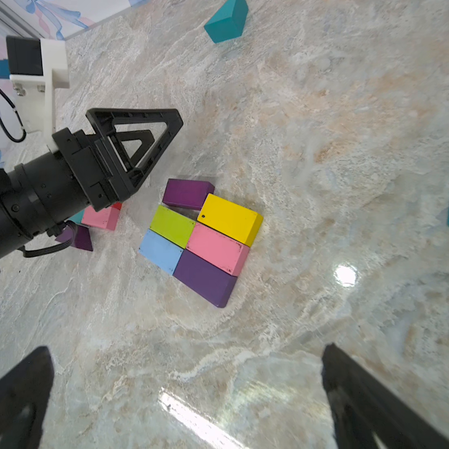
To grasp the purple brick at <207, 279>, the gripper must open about 0.029 meters.
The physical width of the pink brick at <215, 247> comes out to 0.029 meters.
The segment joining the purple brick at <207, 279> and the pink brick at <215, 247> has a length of 0.030 meters.
